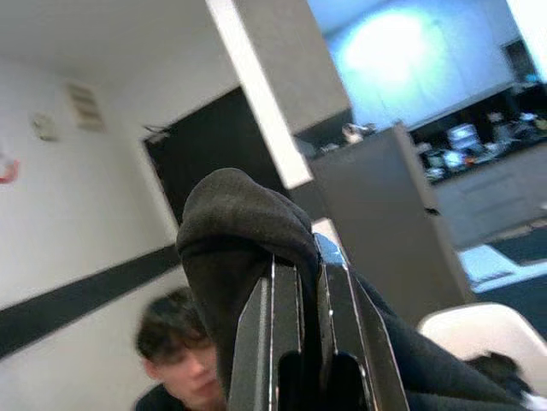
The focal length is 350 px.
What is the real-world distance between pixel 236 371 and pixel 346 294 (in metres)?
0.028

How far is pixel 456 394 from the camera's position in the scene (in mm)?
91

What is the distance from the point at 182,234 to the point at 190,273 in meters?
0.013

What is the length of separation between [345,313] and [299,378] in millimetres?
16

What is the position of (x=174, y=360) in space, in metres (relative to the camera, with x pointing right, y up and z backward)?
(-0.175, -0.274, -0.604)

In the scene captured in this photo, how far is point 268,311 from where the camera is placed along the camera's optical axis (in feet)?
0.243

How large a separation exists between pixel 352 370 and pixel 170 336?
607mm

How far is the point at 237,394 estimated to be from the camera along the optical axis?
0.205ft

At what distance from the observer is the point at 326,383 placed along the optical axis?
0.068m

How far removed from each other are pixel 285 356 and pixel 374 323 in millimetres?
21

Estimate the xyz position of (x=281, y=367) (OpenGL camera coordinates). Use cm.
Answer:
(0.1, -3.0, -6.4)

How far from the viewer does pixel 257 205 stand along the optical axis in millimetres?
104

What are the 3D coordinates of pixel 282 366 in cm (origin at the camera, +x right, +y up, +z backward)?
(0.1, -3.0, -6.4)

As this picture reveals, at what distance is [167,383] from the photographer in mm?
618

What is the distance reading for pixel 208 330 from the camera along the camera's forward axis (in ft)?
0.362

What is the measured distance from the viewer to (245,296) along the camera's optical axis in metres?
0.101

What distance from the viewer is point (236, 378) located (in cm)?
6.5
